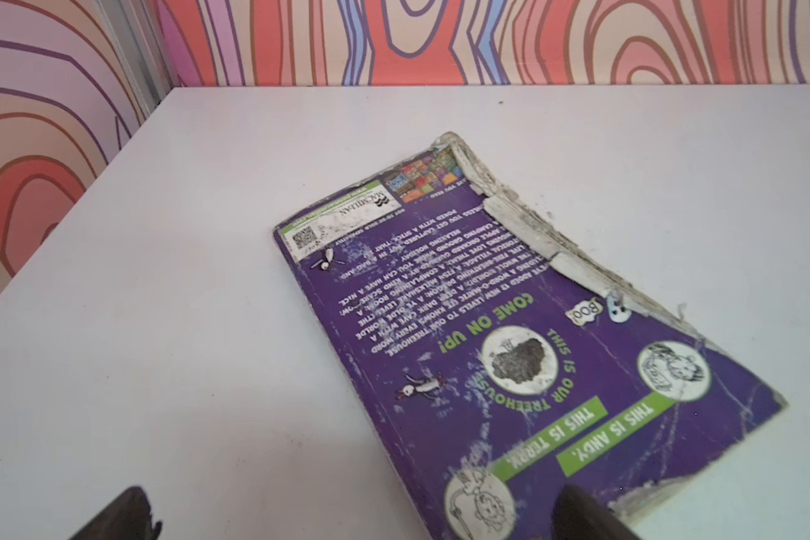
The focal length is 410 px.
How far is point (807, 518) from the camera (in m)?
0.151
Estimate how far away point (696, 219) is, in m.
0.250
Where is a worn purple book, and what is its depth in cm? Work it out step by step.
Location: (530, 380)
Edges: (373, 176), (633, 517)
Size in the image = √((633 - 373)² + (517 - 176)²) = 429 px
Real size ≈ 18.9 cm
Depth = focal length × real size / size in the image = 410 × 18.9 / 429 = 18.1 cm
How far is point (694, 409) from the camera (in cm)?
15.1
